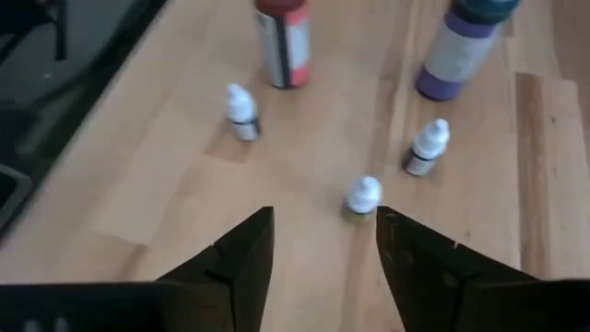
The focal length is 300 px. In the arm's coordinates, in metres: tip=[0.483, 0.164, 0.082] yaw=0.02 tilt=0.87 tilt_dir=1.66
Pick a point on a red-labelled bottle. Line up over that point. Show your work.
Red-labelled bottle: pixel (283, 18)
Where the gripper would land: (327, 263)
Gap right in the image ≈ -0.021 m
Gap up in the image ≈ 0.127 m
Image right, in the arm's axes = (cos(yaw), sin(yaw)) = (cos(0.02), sin(0.02)) = (1.000, 0.020)
Image up, in the arm's axes = (-sin(yaw), cos(yaw)) = (-0.020, 1.000)
Move = gap right · image right + gap up · image up = -0.021 · (1.000, 0.020) + 0.127 · (-0.020, 1.000) = (-0.024, 0.127) m
Goal = tip + move = (0.483, 0.164) + (-0.024, 0.127) = (0.459, 0.291) m
Distance to move = √((-0.024)² + 0.127²) = 0.129 m
Lined up to begin with (within 0.02 m)? 0.129 ≥ 0.02, so no
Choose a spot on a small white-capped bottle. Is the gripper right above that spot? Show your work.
Small white-capped bottle: pixel (242, 115)
Where the gripper would land: (327, 263)
Gap right in the image ≈ -0.050 m
Gap up in the image ≈ 0.085 m
Image right, in the arm's axes = (cos(yaw), sin(yaw)) = (cos(0.02), sin(0.02)) = (1.000, 0.020)
Image up, in the arm's axes = (-sin(yaw), cos(yaw)) = (-0.020, 1.000)
Move = gap right · image right + gap up · image up = -0.050 · (1.000, 0.020) + 0.085 · (-0.020, 1.000) = (-0.052, 0.084) m
Goal = tip + move = (0.483, 0.164) + (-0.052, 0.084) = (0.431, 0.248) m
Distance to move = √((-0.052)² + 0.084²) = 0.099 m
Lined up (within 0.02 m)? 0.099 ≥ 0.02, so no
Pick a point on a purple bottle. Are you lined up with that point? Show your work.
Purple bottle: pixel (476, 17)
Where the gripper would land: (327, 263)
Gap right in the image ≈ 0.086 m
Gap up in the image ≈ 0.116 m
Image right, in the arm's axes = (cos(yaw), sin(yaw)) = (cos(0.02), sin(0.02)) = (1.000, 0.020)
Image up, in the arm's axes = (-sin(yaw), cos(yaw)) = (-0.020, 1.000)
Move = gap right · image right + gap up · image up = 0.086 · (1.000, 0.020) + 0.116 · (-0.020, 1.000) = (0.084, 0.118) m
Goal = tip + move = (0.483, 0.164) + (0.084, 0.118) = (0.567, 0.282) m
Distance to move = √(0.084² + 0.118²) = 0.145 m
Lined up (within 0.02 m)? 0.145 ≥ 0.02, so no
